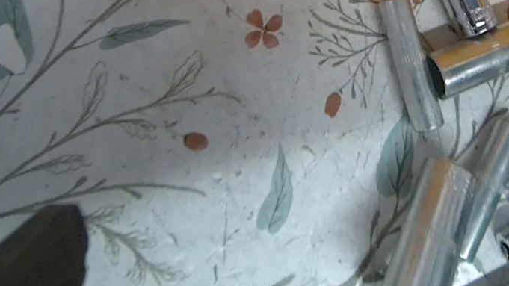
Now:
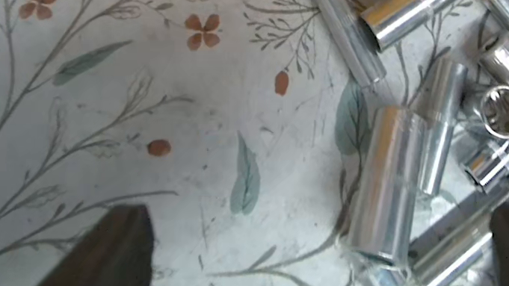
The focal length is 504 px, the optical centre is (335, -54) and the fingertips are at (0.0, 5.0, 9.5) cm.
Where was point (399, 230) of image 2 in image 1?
out of view
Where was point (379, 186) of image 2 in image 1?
[422, 241]
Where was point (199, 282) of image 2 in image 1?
out of view
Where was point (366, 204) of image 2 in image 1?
[407, 257]
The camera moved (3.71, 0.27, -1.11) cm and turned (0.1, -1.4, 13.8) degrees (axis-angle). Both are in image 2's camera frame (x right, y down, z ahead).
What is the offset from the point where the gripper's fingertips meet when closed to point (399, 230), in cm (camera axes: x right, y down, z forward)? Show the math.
Same point in image 1: out of view, so can't triangulate
Estimated depth ≈ 17.6 cm
Right of the camera ≈ 2.3 cm
Down from the camera ≈ 9.3 cm
Offset = (right, down, depth) − fingertips = (2.3, 9.3, 17.6) − (0.0, 5.0, 9.5) = (2.3, 4.3, 8.1) cm
Would the fingertips close on that exact spot? no
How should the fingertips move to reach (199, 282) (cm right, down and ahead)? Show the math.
Same point in image 1: out of view, so can't triangulate
Estimated depth ≈ 17.6 cm
Right of the camera ≈ -4.7 cm
Down from the camera ≈ 11.0 cm
Offset = (right, down, depth) − fingertips = (-4.7, 11.0, 17.6) − (0.0, 5.0, 9.5) = (-4.7, 6.0, 8.1) cm
Would the fingertips close on that exact spot? no
